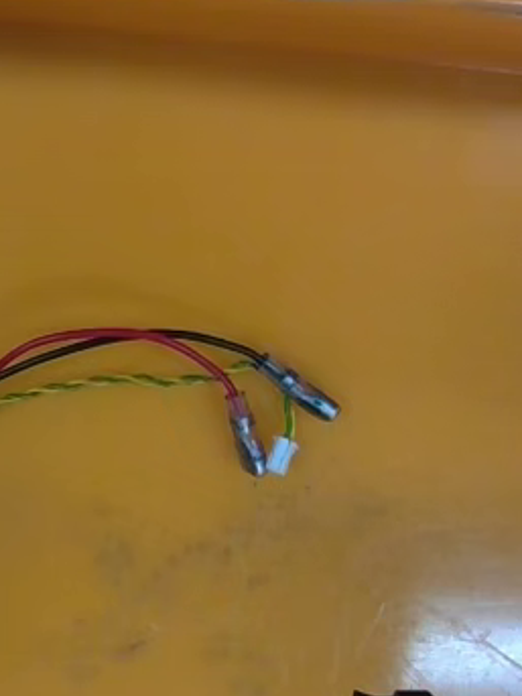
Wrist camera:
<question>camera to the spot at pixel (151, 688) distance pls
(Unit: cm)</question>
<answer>22.0</answer>
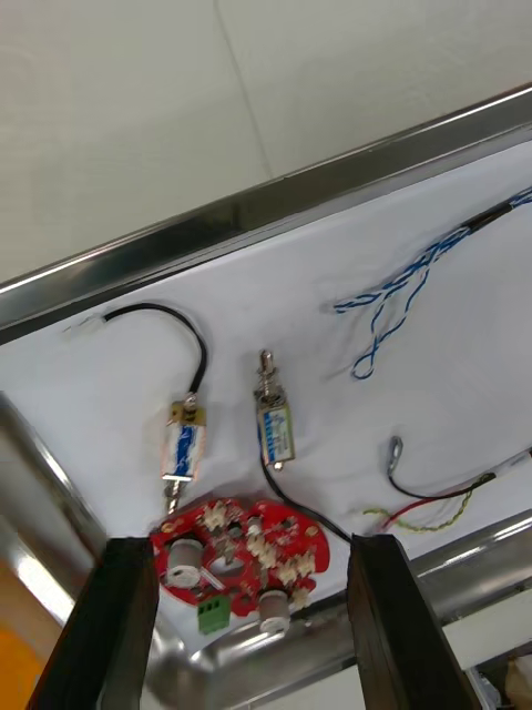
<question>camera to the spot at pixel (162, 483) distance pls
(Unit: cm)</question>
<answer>20.3</answer>
